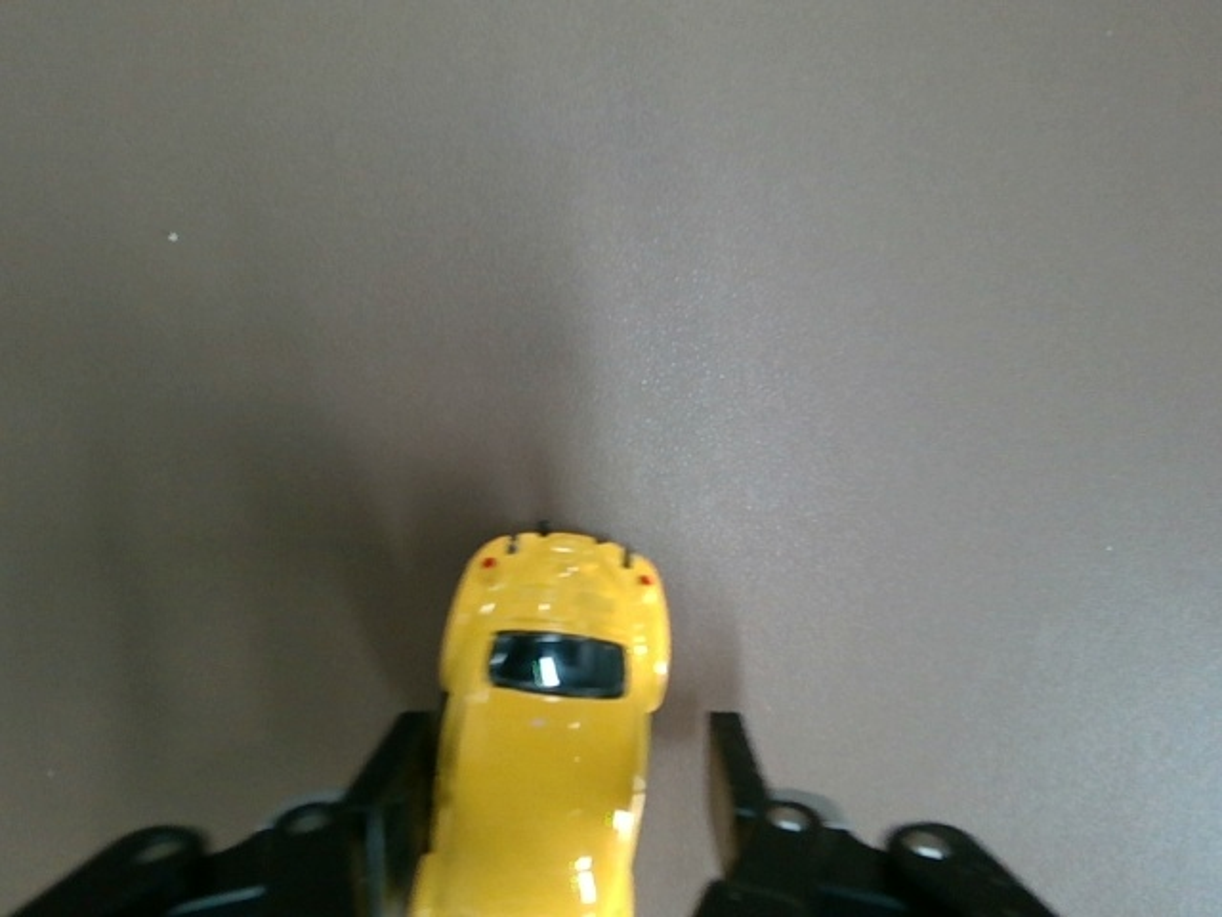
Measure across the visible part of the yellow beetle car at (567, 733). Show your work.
True span ~ 3.7 cm
Edge pixels: (443, 718), (647, 744)
Apparent span = sqrt((647 - 443)**2 + (744 - 718)**2) = 206 px
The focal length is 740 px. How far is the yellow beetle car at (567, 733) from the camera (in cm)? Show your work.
Depth = focal length * true span / apparent span = 740 * 3.7 / 206 = 13.3 cm
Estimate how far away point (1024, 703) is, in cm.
17.7
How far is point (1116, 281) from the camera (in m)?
0.171
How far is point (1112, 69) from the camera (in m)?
0.167
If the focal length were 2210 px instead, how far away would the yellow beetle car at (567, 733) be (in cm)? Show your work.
Depth = focal length * true span / apparent span = 2210 * 3.7 / 206 = 39.7 cm
